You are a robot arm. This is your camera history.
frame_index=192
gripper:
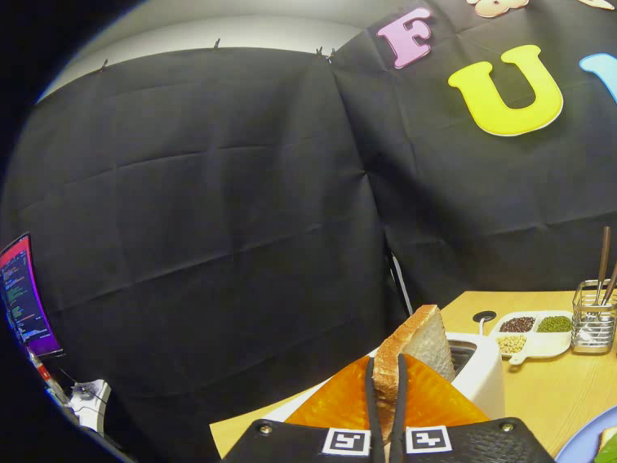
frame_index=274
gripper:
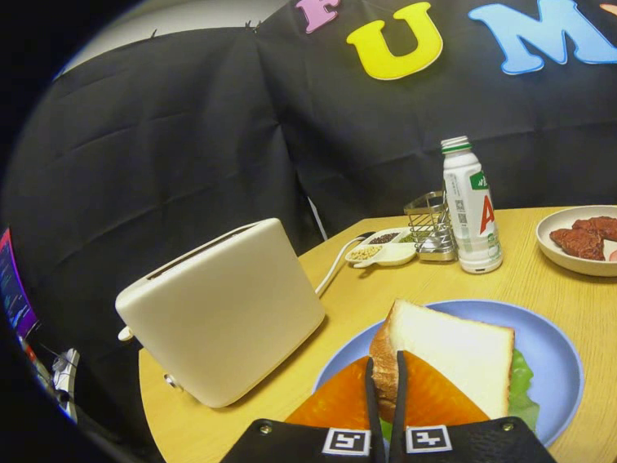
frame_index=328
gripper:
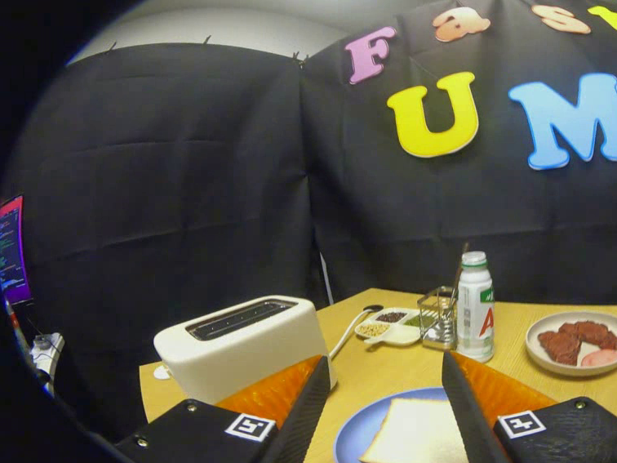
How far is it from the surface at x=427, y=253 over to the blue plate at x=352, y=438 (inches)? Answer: The distance is about 26 inches.
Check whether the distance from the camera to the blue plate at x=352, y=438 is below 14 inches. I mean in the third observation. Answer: yes
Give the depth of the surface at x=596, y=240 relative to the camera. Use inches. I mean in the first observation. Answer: Its depth is about 13 inches.
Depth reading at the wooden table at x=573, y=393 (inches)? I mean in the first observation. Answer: About 5 inches from the camera.
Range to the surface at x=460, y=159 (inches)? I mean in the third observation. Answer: Approximately 26 inches.
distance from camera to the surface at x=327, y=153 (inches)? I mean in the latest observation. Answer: That's 44 inches.
